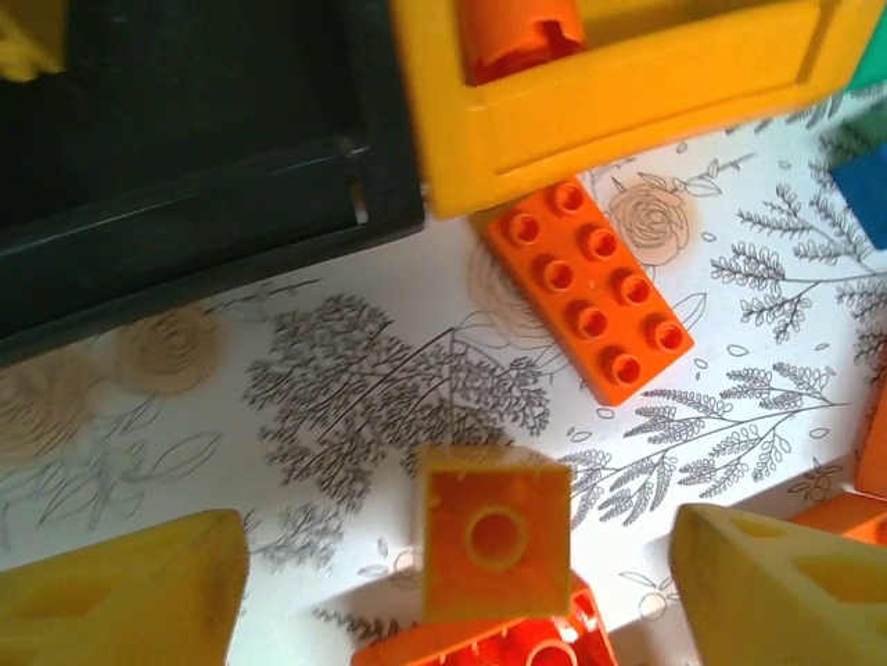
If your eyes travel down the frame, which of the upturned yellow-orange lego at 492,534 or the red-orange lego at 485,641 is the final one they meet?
the red-orange lego
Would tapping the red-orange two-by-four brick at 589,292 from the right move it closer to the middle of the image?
yes
